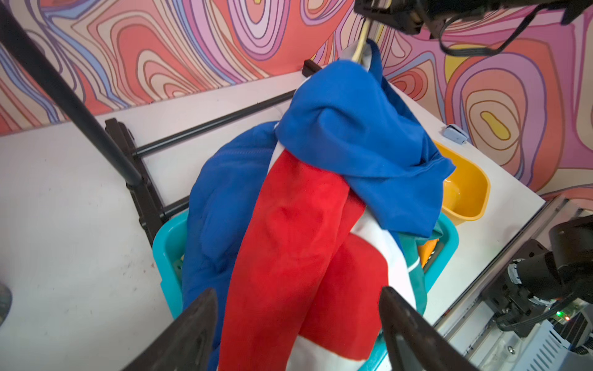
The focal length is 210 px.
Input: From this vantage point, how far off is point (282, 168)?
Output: It's about 148 millimeters away.
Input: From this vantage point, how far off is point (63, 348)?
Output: It's about 266 millimeters away.
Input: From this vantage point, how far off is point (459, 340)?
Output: It's about 319 millimeters away.
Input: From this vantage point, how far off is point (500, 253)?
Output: It's about 408 millimeters away.
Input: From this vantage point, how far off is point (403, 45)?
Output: It's about 730 millimeters away.
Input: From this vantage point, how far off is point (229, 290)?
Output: It's about 128 millimeters away.
